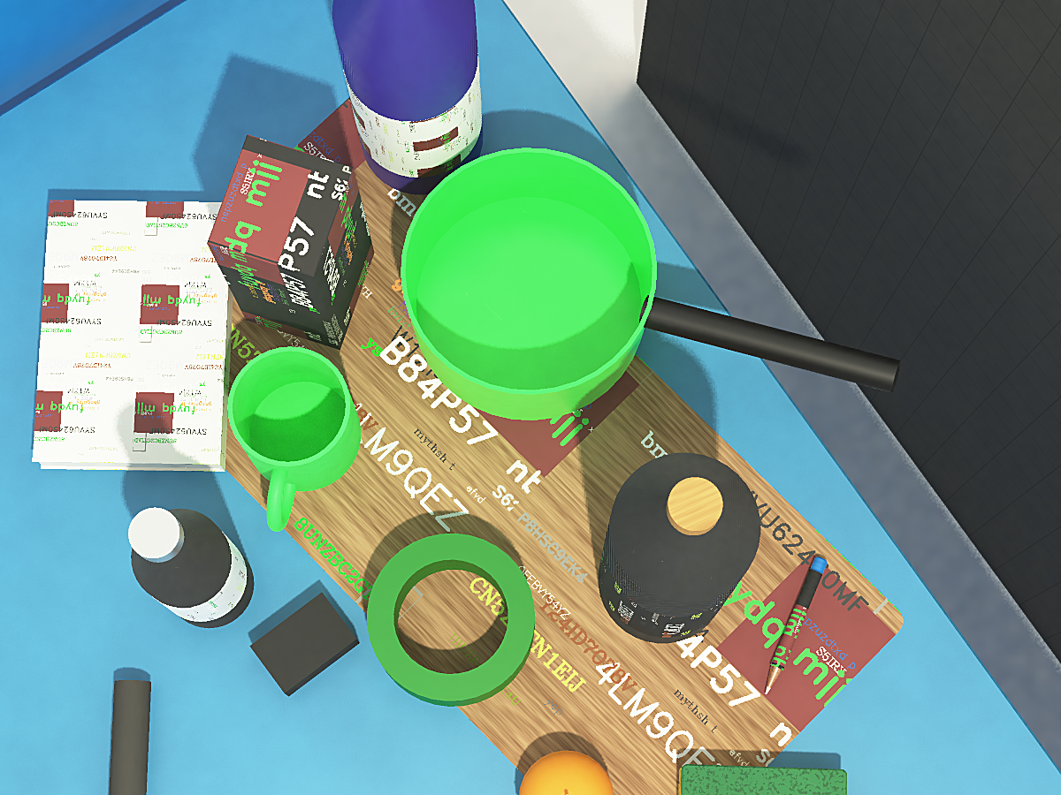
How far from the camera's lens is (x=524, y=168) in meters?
1.500

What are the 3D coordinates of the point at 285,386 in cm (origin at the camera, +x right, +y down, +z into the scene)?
(-17.1, -0.8, 152.8)

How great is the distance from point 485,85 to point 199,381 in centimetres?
30.0

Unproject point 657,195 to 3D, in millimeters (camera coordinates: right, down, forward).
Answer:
(144, -229, 2485)

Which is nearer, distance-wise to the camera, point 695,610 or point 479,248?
point 695,610

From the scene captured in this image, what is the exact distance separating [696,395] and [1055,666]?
3.273 ft

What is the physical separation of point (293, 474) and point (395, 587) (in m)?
0.101

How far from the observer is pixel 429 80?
134.6cm

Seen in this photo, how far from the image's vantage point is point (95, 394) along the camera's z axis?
1503 millimetres

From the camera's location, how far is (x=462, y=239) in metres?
1.550

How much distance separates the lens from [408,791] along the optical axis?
4.831 feet

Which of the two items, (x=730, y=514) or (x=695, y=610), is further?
(x=695, y=610)

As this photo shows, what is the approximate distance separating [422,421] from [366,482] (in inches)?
2.27

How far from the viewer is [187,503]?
1515mm

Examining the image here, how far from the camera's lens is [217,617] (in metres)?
1.455

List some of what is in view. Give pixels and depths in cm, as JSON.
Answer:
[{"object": "block", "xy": [304, 644], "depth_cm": 146.7}]

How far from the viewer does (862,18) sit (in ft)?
5.794

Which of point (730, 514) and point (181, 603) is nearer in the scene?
point (730, 514)
